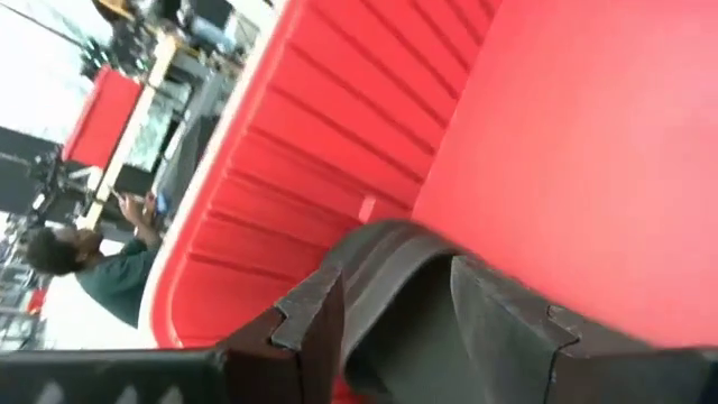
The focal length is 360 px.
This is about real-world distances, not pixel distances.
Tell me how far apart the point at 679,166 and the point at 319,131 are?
24.1 centimetres

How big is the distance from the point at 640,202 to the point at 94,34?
10.785 ft

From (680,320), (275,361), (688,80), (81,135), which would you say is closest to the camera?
(275,361)

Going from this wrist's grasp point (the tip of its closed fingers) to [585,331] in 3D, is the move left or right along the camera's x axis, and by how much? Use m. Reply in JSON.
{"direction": "right", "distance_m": 0.028}

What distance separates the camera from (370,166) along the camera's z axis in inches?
12.46

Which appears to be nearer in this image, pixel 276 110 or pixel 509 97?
pixel 276 110

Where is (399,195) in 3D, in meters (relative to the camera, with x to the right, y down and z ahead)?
(0.036, -0.010, 0.348)

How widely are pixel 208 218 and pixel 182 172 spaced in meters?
2.202

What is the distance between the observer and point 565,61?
0.301 meters

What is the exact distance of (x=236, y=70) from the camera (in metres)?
2.641

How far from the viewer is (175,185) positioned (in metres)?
2.228

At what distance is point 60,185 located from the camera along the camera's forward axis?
250.8 centimetres

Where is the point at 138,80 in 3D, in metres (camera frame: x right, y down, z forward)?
(-1.379, -0.775, 2.221)

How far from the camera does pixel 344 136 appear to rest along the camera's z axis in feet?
0.963

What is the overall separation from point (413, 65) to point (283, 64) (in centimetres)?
12.5

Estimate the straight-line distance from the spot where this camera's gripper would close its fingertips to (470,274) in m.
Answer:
0.026

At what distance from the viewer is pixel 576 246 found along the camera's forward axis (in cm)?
25.3

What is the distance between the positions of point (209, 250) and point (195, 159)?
6.710 ft

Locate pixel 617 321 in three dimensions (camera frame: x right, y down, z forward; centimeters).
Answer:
(15.8, 7.2, 22.2)

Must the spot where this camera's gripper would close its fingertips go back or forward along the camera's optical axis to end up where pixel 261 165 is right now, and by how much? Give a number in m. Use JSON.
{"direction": "forward", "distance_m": 0.148}

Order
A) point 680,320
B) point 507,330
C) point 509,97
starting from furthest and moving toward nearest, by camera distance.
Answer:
point 509,97 > point 680,320 > point 507,330

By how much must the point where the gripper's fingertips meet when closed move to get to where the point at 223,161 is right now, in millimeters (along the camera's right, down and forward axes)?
(-103, -49, 133)

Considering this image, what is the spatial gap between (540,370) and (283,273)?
236 mm

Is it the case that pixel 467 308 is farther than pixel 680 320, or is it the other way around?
pixel 680 320

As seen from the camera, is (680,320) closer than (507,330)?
No

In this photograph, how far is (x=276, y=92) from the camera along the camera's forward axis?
25.2 cm

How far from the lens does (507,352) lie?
0.073 metres
